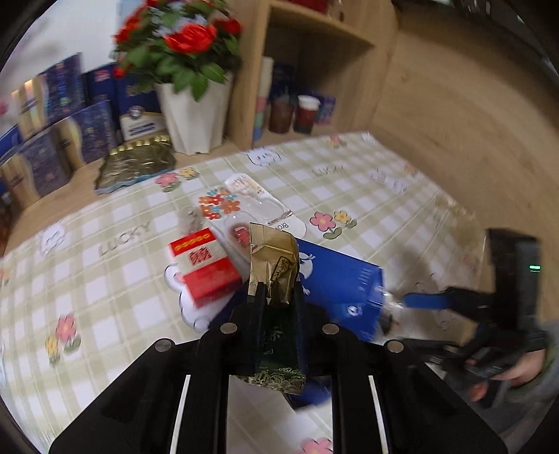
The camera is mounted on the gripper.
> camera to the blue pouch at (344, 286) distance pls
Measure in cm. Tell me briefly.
Around 20.8 centimetres.
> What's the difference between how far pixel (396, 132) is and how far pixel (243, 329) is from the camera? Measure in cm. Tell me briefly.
Estimated 56.0 centimetres.
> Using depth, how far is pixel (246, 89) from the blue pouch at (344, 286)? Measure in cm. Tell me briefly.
Estimated: 43.4 centimetres.
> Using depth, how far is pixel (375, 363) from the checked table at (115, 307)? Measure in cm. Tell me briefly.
Best guess: 26.2 centimetres.
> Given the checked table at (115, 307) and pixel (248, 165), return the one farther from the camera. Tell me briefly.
Farther: pixel (248, 165)
